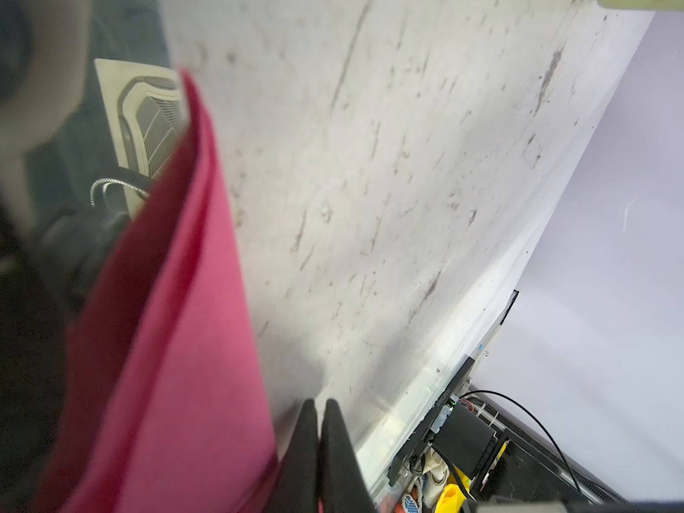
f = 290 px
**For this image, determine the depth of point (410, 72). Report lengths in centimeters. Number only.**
6.5

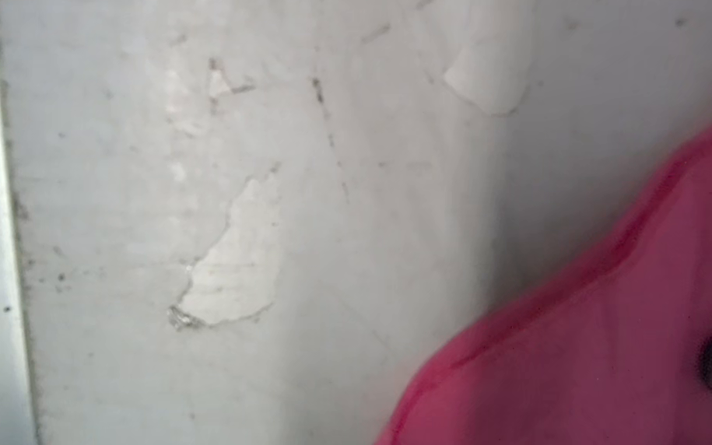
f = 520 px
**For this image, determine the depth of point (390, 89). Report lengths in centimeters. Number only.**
8.4

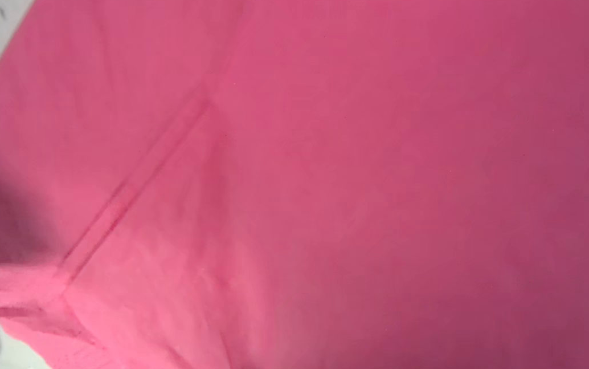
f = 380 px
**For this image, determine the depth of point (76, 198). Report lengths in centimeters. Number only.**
7.9

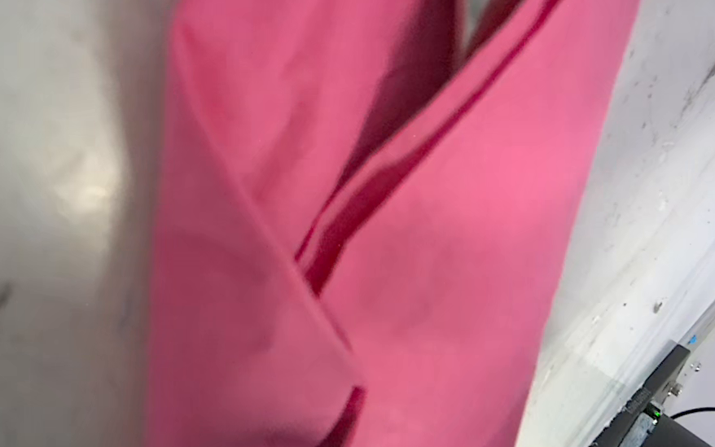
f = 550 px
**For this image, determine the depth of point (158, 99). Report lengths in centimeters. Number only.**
5.0

